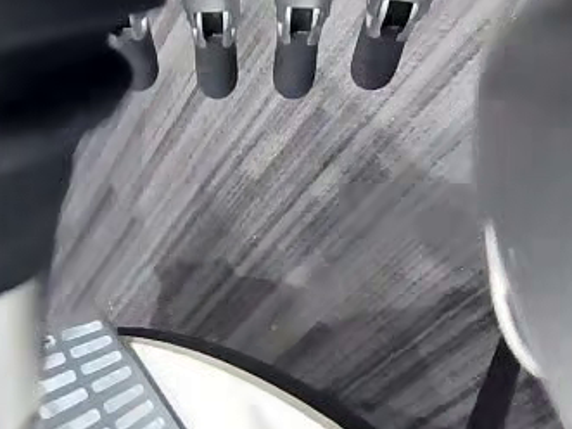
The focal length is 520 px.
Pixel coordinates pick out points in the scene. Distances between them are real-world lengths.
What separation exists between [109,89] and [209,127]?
86.7cm

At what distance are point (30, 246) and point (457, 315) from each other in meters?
0.759

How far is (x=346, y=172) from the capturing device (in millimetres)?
801

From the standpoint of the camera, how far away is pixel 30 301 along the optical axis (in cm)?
8.1

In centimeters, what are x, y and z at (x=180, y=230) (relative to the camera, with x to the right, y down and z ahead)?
(-20.7, 3.2, 101.0)

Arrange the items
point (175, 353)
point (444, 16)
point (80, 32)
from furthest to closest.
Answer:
point (444, 16) → point (175, 353) → point (80, 32)

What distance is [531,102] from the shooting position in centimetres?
13.1

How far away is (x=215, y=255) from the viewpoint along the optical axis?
0.977 meters

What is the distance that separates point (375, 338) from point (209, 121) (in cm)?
44.9

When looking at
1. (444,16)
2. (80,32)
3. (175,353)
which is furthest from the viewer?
(444,16)

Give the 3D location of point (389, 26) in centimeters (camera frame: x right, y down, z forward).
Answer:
(2.6, -4.8, 13.5)

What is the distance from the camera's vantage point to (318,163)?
0.820 metres

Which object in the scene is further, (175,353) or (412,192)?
(412,192)

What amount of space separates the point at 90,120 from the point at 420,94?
2.309ft

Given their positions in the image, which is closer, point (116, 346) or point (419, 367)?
point (116, 346)

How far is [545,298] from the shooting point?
0.391ft

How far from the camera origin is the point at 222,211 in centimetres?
94.4

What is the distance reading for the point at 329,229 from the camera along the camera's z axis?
84.0 centimetres

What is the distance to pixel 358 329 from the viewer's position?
0.858m

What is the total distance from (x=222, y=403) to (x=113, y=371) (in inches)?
3.62

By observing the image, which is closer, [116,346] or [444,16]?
[116,346]

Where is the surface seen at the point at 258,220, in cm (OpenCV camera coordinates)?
(-4.9, 0.9, 90.5)

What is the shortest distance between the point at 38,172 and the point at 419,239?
0.742 m
